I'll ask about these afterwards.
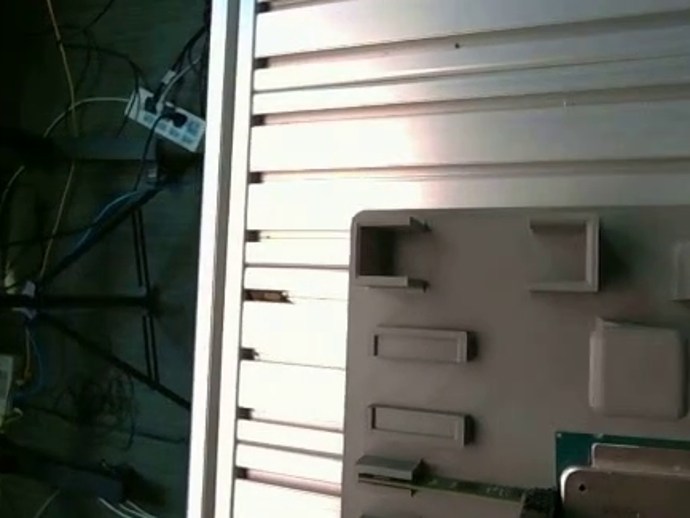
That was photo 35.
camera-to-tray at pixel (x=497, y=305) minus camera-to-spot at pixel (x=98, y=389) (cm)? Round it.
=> about -99 cm
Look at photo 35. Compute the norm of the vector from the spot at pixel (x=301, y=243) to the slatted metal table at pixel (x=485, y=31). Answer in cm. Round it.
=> about 15 cm
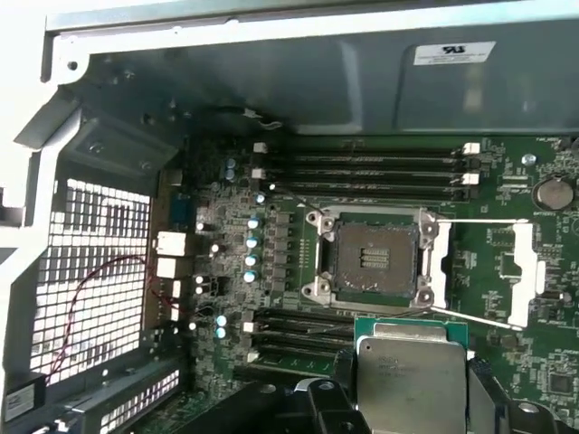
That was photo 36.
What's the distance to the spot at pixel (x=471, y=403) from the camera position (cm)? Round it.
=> about 13 cm
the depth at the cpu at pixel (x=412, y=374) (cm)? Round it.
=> about 14 cm
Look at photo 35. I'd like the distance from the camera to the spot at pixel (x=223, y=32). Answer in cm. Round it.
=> about 37 cm
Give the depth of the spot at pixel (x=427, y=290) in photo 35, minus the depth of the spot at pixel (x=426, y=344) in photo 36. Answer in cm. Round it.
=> 15 cm
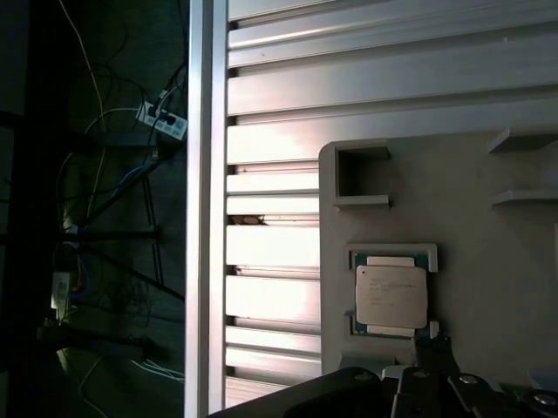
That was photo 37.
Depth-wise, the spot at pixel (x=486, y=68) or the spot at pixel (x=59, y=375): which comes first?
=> the spot at pixel (x=486, y=68)
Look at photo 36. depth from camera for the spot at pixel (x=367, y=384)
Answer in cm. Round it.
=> about 14 cm
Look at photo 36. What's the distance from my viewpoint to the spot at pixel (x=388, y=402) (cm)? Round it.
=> about 14 cm
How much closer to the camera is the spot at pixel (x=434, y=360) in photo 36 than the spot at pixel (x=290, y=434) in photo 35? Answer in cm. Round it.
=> 21 cm
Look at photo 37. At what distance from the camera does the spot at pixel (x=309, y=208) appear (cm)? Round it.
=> about 25 cm
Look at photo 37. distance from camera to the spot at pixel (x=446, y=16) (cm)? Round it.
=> about 23 cm
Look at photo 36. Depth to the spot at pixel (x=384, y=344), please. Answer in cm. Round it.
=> about 15 cm
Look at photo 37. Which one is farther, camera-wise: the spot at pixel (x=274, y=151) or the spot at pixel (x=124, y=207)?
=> the spot at pixel (x=124, y=207)
